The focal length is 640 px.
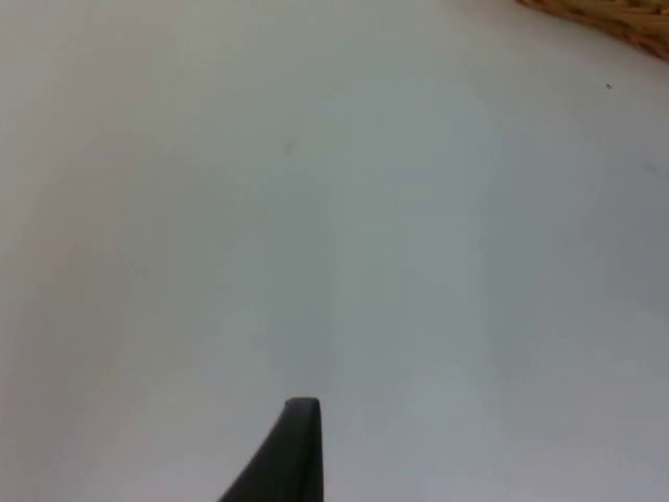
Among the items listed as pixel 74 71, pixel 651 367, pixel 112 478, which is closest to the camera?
pixel 112 478

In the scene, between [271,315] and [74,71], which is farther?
[74,71]

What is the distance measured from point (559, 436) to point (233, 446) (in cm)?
18.1

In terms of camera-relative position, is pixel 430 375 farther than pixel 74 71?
No

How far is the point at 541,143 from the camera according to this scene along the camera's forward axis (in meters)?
0.411

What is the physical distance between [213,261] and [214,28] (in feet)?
0.520

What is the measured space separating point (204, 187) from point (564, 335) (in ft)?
0.760

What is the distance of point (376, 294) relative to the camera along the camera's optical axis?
1.240 feet

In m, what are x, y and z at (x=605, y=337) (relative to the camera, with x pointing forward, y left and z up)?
(0.379, -0.156, -0.044)

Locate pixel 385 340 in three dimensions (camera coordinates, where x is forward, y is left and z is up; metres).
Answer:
(0.371, -0.027, -0.045)

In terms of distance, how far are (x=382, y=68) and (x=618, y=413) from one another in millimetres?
255

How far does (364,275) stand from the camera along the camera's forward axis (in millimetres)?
381

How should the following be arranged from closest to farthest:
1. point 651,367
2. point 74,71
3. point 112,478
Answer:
point 112,478, point 651,367, point 74,71

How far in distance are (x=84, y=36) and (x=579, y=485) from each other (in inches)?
15.84

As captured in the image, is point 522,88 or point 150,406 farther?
point 522,88

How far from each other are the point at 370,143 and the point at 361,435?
0.583 feet

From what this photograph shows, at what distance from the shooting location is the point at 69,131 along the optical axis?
395mm

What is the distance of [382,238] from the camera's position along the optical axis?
38.7 centimetres

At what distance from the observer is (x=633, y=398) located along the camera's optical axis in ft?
1.212

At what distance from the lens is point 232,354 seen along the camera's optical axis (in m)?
0.364

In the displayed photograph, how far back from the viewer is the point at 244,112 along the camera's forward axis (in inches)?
15.97

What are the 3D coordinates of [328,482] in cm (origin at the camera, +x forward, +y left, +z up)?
(34.8, 0.5, -11.9)

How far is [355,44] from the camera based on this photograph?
0.424 meters
